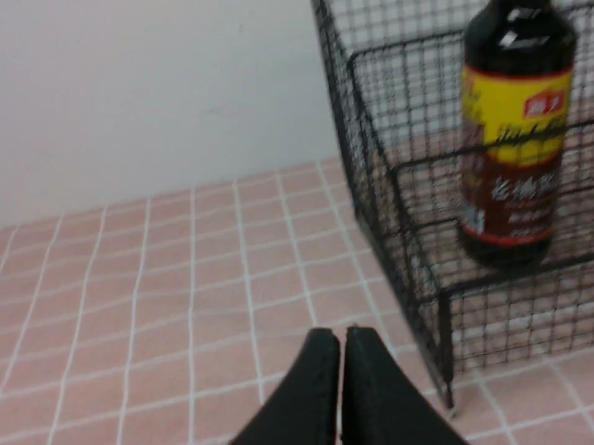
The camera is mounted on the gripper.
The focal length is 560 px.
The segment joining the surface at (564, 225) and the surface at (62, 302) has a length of 16.9 inches.
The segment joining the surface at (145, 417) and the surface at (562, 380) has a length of 10.5 inches.
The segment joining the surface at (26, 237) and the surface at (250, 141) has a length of 9.8 inches.
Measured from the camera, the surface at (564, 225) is 18.0 inches away.
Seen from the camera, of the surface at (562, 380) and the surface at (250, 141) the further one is the surface at (250, 141).
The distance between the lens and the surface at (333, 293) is 17.3 inches.
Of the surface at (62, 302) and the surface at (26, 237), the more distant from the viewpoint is the surface at (26, 237).
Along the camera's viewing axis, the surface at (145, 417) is 14.6 inches out.
